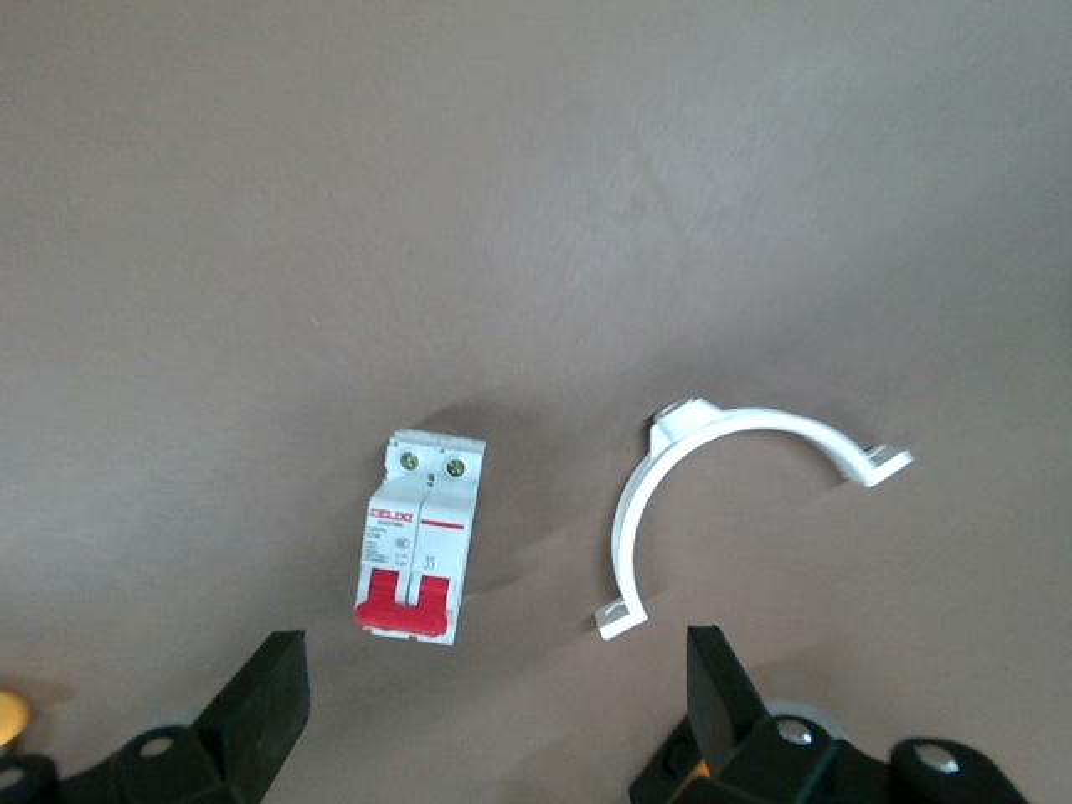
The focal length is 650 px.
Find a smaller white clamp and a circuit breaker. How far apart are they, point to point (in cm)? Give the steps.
Smaller white clamp: pixel (674, 439), depth ≈ 27.9 cm
Circuit breaker: pixel (416, 536), depth ≈ 23.0 cm
Offset in the image plane ≈ 10.7 cm
Depth offset = 27.9 - 23.0 = 4.9 cm
Straight-line distance = sqrt(offset in the image plane^2 + depth offset^2) = sqrt(10.7^2 + 4.9^2) = 11.8 cm
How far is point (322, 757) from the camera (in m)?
0.306
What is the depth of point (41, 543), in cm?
29.0
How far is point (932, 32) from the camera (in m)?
0.276
